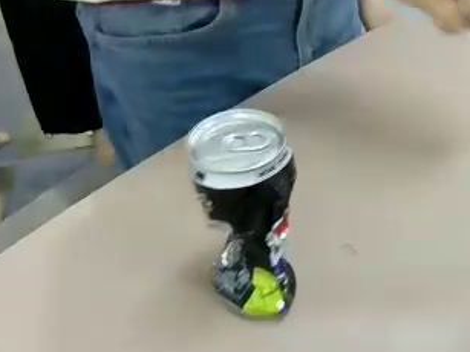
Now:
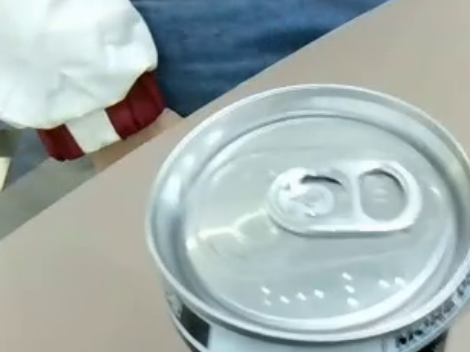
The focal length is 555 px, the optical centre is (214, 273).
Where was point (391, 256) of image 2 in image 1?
[255, 155]
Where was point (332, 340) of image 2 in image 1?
[236, 174]
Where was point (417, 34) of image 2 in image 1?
[322, 84]
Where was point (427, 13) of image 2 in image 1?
[331, 70]
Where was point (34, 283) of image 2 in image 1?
[96, 225]
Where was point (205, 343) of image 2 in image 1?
[201, 180]
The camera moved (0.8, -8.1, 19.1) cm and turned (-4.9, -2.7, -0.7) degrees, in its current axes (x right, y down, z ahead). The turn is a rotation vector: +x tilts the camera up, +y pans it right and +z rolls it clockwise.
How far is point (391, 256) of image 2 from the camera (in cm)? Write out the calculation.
Same point in image 1: (255, 155)
Lens distortion: too large to triangulate
Depth by eye: about 8.0 cm
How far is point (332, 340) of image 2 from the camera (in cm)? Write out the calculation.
Same point in image 1: (236, 174)
Lens distortion: small
Corrected for the turn = (236, 174) rotated by (4.9, 2.7, 0.7) degrees = (264, 124)
Disparity in y = 124 - 340 = -216 px
Pixels from centre = 124 - 273 = -149 px
Depth = (focal length * move down - pixels from centre * move ahead) / disparity = (555 * (-8.1) - (-149) * 19.1) / (-216) = (-4495.5 - (-2845.9)) / (-216) = -1649.6 / (-216) = 7.6 cm
